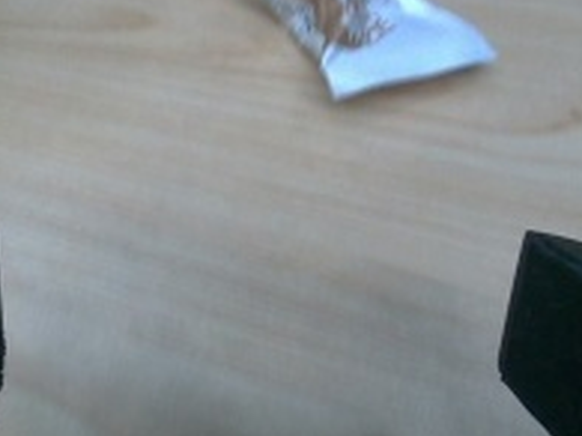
**Question:** Find the distance between point column 404, row 156 and the camera. Answer in cm. Round it.
**Answer:** 16

**Question:** Please report the distance between the lens and point column 58, row 368. Answer in cm. Round it.
**Answer:** 12

**Question:** Find a packet and give the pixel. If it isn't there, say "None".
**Answer:** column 362, row 16

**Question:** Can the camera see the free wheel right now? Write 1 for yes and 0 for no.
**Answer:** 0

